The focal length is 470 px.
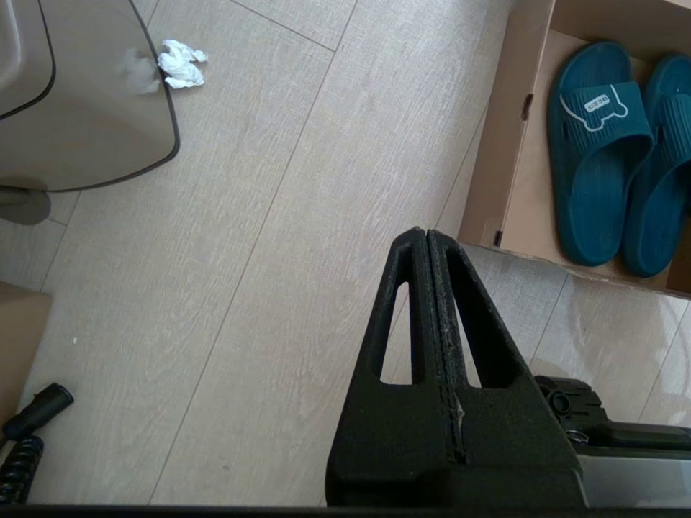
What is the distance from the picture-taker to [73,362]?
2.014 ft

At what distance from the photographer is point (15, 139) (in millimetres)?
366

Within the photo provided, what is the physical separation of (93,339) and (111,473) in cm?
17.9

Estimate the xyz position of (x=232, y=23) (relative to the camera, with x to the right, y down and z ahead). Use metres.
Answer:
(-0.138, -0.291, 0.594)

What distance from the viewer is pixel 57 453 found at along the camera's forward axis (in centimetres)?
62.0

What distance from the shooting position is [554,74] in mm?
632

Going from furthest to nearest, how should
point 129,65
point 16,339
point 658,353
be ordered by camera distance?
1. point 658,353
2. point 16,339
3. point 129,65

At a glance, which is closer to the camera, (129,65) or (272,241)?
(129,65)

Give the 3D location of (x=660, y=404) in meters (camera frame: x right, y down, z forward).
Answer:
(0.500, 0.232, 0.698)

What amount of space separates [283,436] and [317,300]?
19.3 centimetres

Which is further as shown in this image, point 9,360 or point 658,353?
point 658,353

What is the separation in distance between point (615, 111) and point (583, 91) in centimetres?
5.1

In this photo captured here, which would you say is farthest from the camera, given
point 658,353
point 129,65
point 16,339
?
point 658,353

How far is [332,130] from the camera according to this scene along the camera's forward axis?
2.035 feet

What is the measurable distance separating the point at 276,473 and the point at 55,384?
300 mm

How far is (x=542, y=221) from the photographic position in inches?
25.61

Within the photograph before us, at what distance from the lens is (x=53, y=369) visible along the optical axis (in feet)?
2.01

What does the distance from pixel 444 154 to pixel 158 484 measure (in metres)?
0.58

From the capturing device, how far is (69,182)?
542 mm

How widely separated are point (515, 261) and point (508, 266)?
0.041ft

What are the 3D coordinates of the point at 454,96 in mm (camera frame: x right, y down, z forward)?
(149, -222, 631)

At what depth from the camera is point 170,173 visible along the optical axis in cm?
60.3
